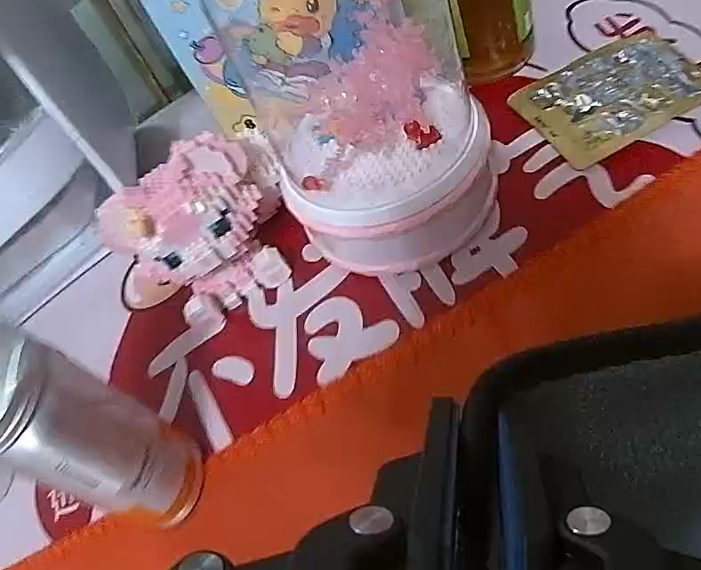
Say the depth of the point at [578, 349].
~4.9 inches.
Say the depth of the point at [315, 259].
~11.3 inches.
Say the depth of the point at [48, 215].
~12.3 inches.
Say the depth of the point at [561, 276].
~9.1 inches.
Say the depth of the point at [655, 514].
~4.2 inches.
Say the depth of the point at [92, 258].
~13.9 inches.
